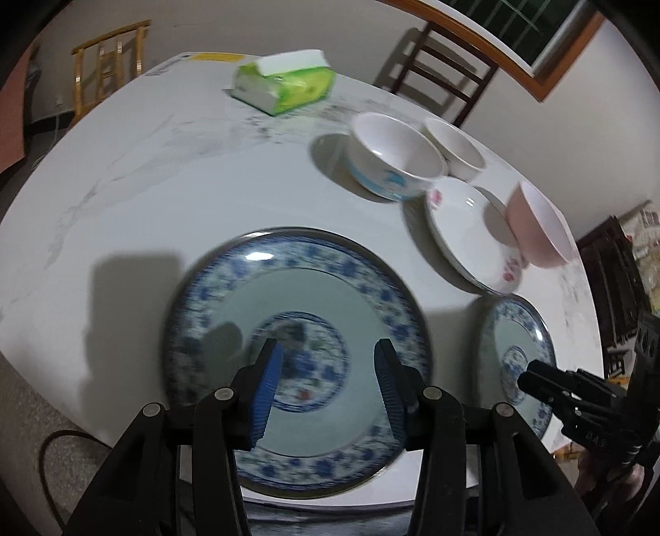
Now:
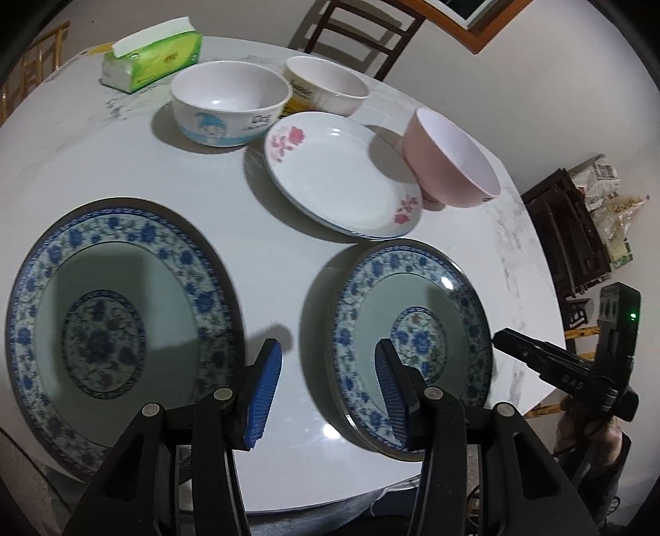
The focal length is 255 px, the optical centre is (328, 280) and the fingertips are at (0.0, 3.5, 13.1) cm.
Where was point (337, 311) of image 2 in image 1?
[479, 345]
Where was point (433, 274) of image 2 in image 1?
[525, 322]
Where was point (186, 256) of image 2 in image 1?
[385, 294]
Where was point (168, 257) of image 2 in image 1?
[368, 292]
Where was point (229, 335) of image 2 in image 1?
[422, 360]
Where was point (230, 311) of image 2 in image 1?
[424, 342]
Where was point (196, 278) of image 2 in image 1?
[395, 313]
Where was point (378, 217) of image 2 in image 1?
[493, 274]
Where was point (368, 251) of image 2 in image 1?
[495, 302]
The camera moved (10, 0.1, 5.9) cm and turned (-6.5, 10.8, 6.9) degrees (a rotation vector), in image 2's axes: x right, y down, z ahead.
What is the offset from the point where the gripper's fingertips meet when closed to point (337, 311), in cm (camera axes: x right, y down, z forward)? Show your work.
Same point in image 1: (479, 345)
Lens distortion: too large to triangulate
Estimated depth ≈ 17.2 cm
Right of the camera = (x - centre x) · depth / focal length = (337 - 328) · 17.2 / 255 = 0.6 cm
Down from the camera = (y - centre y) · depth / focal length = (311 - 280) · 17.2 / 255 = 2.1 cm
Offset = (right, down, depth) - fingertips = (0.6, 2.1, 17.2) - (0.0, 3.5, 13.1) = (0.6, -1.4, 4.1) cm
Is that point where the fingertips would close? no
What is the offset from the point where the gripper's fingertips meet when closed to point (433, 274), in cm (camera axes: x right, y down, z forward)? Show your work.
Same point in image 1: (525, 322)
Lens distortion: too large to triangulate
Estimated depth ≈ 24.0 cm
Right of the camera ≈ 10.6 cm
Down from the camera ≈ -0.6 cm
Offset = (right, down, depth) - fingertips = (10.6, -0.6, 24.0) - (0.0, 3.5, 13.1) = (10.6, -4.1, 10.9) cm
Is that point where the fingertips would close? no
